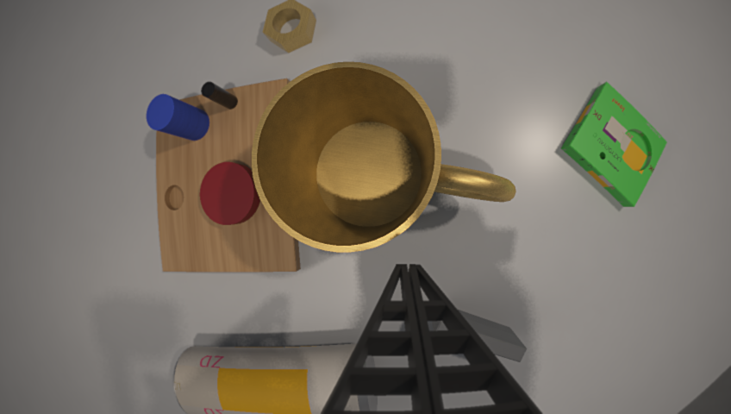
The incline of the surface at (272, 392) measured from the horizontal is 18°.
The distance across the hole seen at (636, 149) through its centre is 1 in.
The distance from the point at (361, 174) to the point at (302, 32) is 4 in.
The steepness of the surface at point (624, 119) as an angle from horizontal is 0°.
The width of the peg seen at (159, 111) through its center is 1 in.
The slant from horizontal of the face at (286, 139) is 90°.
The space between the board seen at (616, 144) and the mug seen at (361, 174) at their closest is 3 in.
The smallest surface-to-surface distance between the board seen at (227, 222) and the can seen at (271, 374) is 2 in.
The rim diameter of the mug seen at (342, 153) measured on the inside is 3 in.
